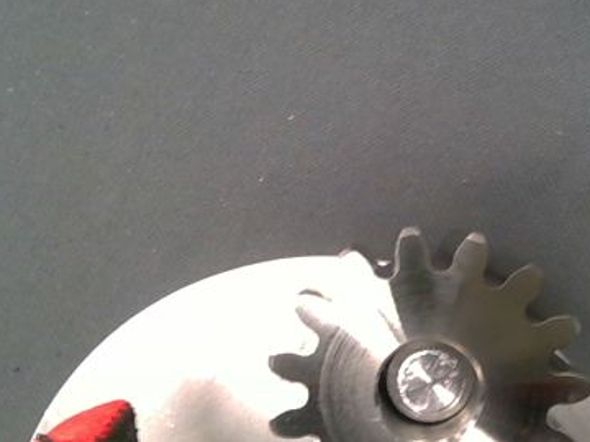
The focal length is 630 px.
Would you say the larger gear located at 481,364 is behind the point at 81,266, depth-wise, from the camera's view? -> nope
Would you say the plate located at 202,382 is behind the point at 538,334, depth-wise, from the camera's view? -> yep
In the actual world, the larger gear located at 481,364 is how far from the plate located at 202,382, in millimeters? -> 59mm
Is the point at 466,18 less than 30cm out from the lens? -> yep
